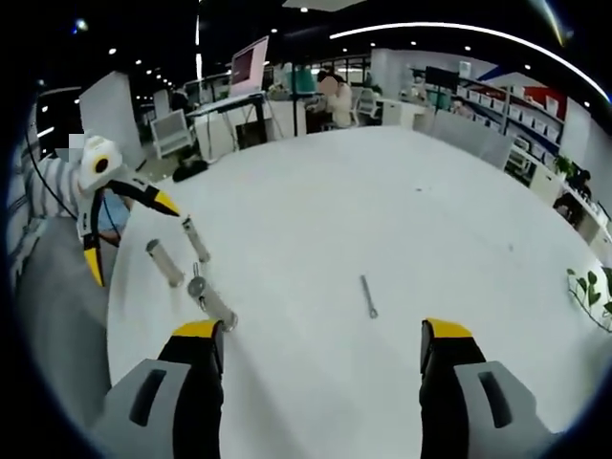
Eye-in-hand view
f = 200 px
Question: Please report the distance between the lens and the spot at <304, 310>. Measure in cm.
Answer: 18.8 centimetres

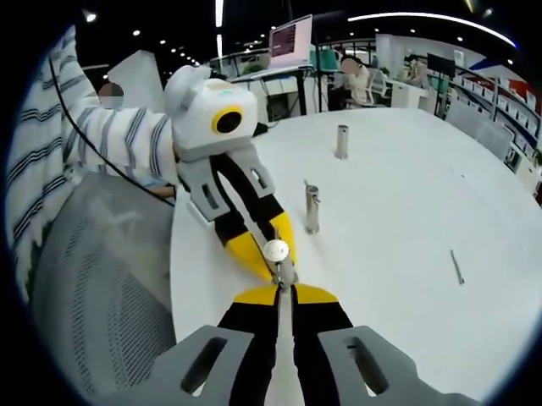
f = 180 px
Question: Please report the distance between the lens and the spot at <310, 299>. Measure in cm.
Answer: 8.9 centimetres

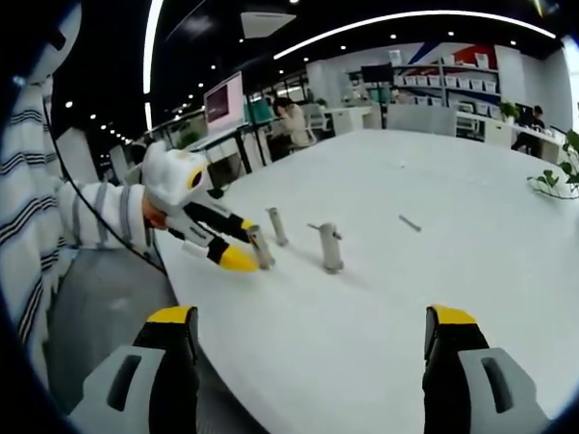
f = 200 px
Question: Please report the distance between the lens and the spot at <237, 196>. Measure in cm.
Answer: 55.9 centimetres

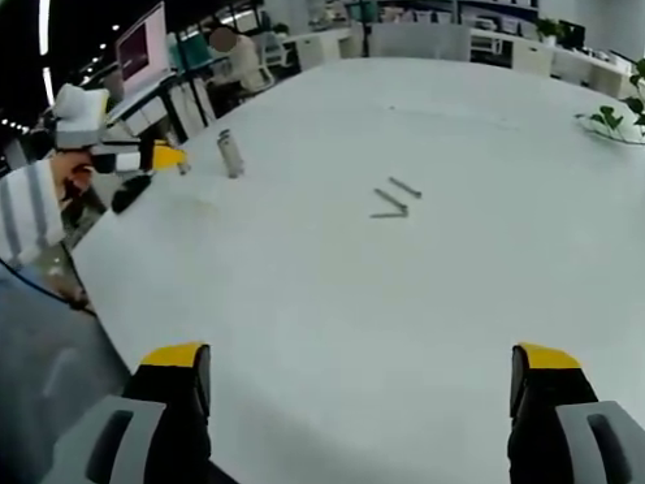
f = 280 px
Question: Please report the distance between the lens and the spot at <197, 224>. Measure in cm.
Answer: 34.7 centimetres

